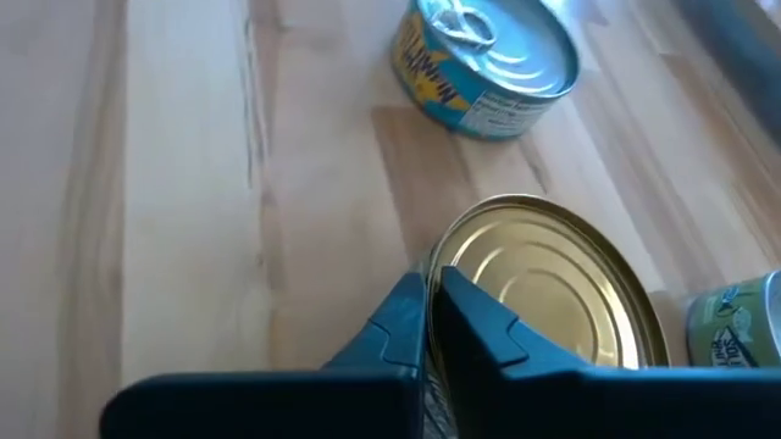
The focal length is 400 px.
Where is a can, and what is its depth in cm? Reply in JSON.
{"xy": [486, 65], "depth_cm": 14.7}
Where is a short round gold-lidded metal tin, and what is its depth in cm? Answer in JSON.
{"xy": [521, 245], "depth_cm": 12.7}
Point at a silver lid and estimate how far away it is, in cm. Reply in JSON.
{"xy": [505, 35], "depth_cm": 16.1}
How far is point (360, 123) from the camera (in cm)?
13.7
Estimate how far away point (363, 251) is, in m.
0.119
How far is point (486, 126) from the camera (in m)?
0.155
